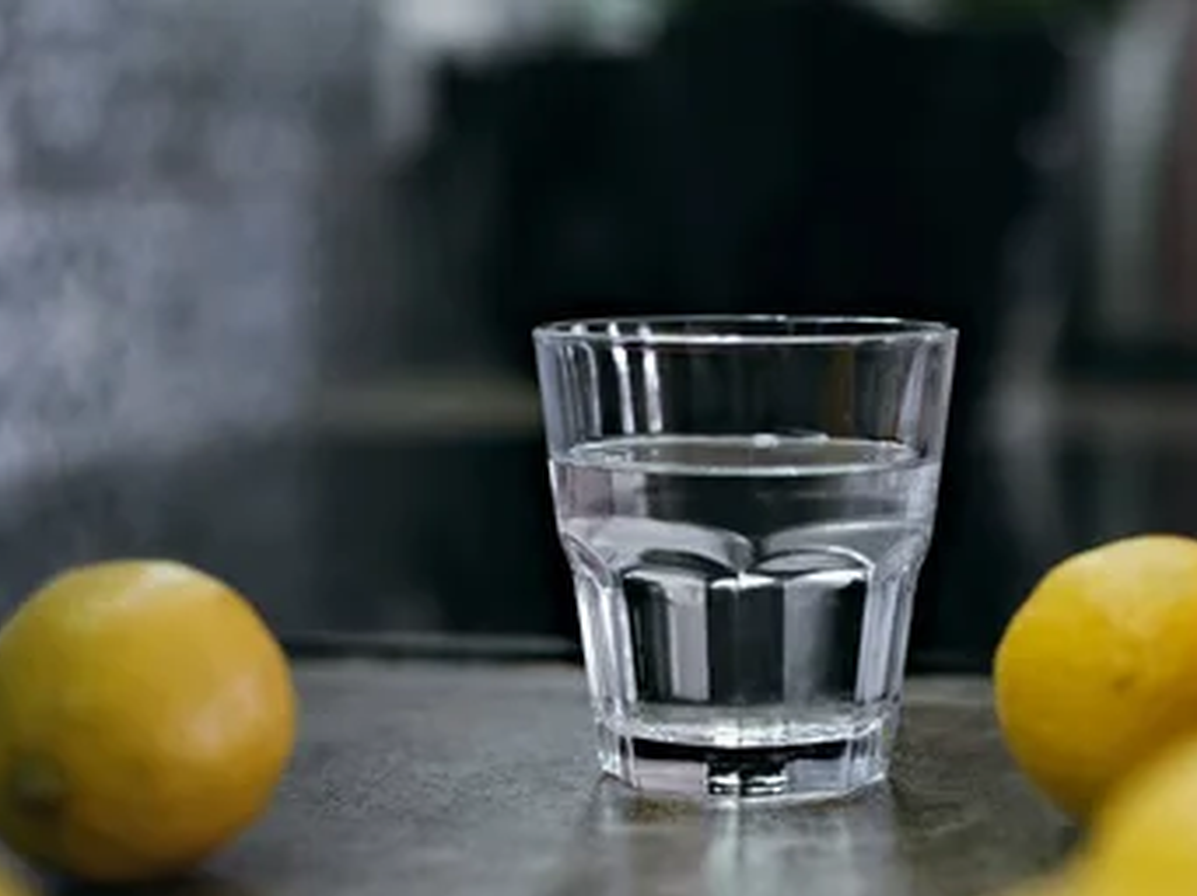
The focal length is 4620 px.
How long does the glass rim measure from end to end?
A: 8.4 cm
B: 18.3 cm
A
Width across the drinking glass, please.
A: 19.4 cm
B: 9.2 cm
B
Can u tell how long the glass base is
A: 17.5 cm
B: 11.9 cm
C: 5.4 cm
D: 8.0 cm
C
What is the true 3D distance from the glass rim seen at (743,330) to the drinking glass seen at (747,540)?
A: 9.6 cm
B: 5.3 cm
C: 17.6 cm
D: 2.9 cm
A
